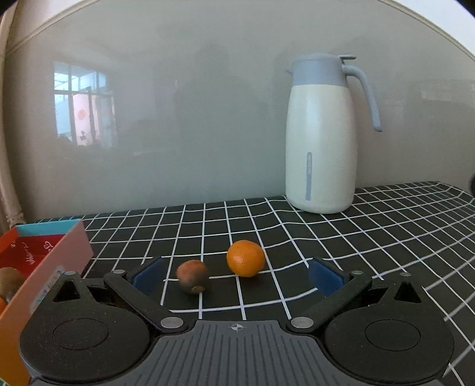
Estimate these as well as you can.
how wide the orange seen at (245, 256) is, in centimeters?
3.8
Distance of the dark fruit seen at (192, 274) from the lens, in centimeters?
19.4
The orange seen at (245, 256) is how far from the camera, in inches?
8.3
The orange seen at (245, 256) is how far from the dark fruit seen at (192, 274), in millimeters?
53
